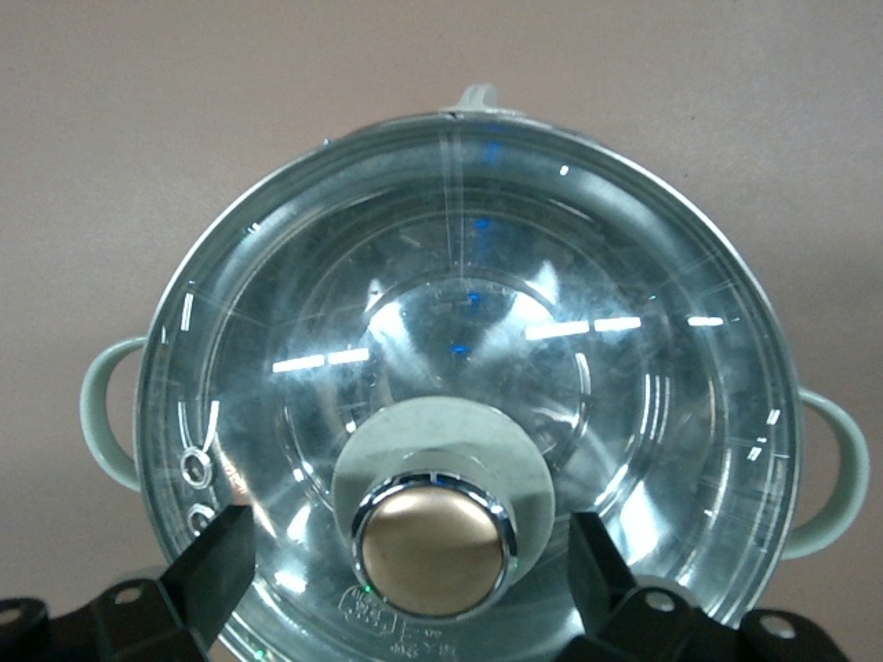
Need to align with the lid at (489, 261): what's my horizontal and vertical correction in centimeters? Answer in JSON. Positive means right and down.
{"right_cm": 2.6, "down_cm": -8.7}
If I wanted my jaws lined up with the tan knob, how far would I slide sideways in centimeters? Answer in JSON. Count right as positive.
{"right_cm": 0.7}
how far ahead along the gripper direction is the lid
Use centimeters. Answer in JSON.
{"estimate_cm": 4.1}
